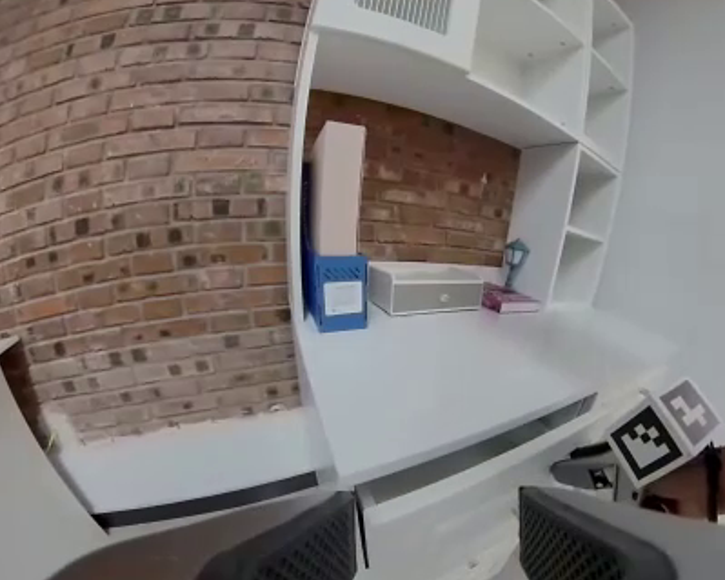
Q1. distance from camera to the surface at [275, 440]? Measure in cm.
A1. 82.0 cm

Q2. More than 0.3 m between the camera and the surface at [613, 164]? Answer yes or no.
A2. Yes

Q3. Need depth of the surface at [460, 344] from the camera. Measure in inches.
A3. 16.8 in

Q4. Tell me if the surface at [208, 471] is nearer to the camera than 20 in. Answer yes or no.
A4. No

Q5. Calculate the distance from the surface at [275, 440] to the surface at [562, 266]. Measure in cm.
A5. 123.2 cm

